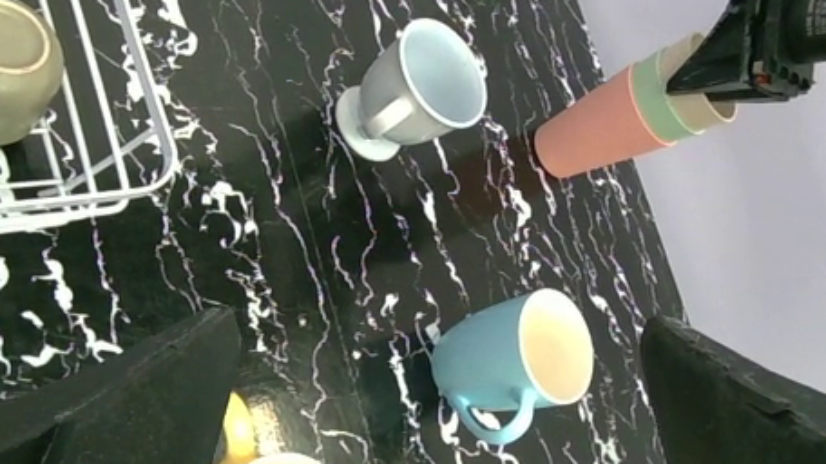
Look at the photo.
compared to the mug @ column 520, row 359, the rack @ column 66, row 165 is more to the left in this shot.
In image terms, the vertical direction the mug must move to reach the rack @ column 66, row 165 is up.
